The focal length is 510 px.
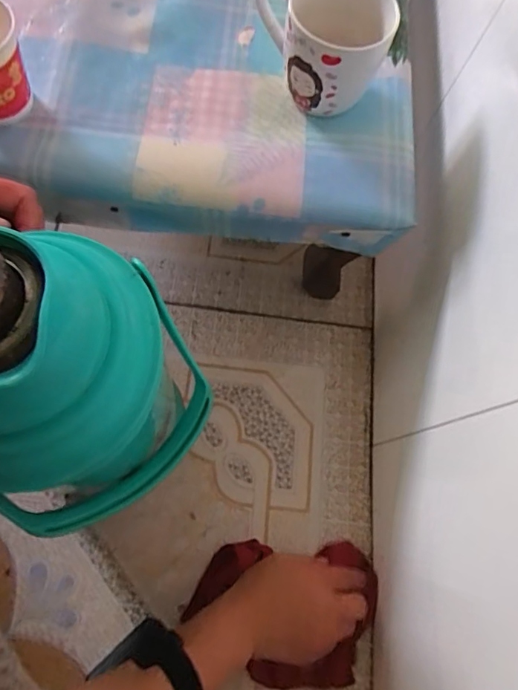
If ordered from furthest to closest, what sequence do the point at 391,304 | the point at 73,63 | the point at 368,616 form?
the point at 391,304 → the point at 368,616 → the point at 73,63

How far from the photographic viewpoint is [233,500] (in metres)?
0.55

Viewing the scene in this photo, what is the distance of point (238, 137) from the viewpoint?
420 mm

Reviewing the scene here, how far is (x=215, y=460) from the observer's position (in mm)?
557

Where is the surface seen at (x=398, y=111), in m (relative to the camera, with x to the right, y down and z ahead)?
(0.125, -0.209, 0.445)

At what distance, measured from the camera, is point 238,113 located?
428 millimetres

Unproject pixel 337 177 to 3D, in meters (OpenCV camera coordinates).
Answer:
(0.065, -0.138, 0.412)

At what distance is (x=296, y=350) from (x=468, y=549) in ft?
0.95

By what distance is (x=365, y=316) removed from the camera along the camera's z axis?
62.7cm

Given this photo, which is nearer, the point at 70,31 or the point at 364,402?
the point at 70,31

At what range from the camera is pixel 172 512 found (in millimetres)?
539

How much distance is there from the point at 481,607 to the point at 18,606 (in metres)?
0.41

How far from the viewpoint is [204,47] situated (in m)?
0.45

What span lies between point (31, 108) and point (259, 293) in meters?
0.31

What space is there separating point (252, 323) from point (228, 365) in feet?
0.19

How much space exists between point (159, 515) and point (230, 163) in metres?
0.36

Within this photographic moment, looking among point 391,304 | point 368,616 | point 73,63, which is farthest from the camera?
point 391,304

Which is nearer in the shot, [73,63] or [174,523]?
[73,63]

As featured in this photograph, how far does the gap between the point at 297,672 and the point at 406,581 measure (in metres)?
0.14

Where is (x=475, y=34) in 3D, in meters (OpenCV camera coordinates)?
(0.206, -0.296, 0.473)

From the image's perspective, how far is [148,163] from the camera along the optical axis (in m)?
0.40

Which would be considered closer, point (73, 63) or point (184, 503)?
point (73, 63)

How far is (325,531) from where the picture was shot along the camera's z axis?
551 millimetres
